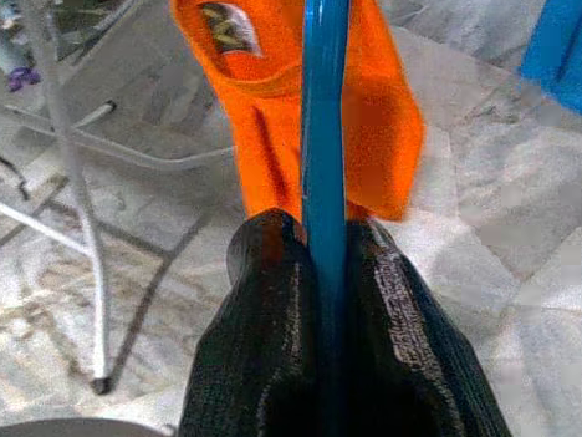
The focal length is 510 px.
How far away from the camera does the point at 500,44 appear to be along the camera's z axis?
1.126m

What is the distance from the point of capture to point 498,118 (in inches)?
39.99

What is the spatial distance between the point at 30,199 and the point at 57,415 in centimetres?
58.8

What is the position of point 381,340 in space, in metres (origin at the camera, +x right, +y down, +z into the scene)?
(0.011, 0.015, 0.063)

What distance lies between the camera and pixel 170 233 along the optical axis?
3.533 ft

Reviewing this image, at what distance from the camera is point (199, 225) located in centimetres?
106.6

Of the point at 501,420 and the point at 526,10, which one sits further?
the point at 526,10

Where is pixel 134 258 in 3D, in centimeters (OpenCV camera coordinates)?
(-33.3, 8.4, 106.9)

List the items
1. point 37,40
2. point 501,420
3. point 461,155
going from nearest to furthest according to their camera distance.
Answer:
point 501,420
point 37,40
point 461,155

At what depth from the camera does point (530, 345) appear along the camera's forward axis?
779 millimetres

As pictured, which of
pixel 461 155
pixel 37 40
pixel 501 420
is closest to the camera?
pixel 501 420

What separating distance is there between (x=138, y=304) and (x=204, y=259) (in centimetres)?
15.7

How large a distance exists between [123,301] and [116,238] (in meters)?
0.167

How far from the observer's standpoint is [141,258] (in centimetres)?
106.3

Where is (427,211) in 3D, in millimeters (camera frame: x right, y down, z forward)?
(254, -15, 945)

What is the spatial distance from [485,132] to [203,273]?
62.6cm

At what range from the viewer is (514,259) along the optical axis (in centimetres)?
85.6

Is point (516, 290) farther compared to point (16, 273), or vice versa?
point (16, 273)

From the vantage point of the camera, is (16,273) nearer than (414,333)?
No

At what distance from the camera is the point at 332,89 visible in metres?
0.088

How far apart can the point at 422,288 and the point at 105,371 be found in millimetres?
940

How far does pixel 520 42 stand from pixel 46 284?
3.839 feet

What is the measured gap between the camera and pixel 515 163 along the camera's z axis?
952 millimetres
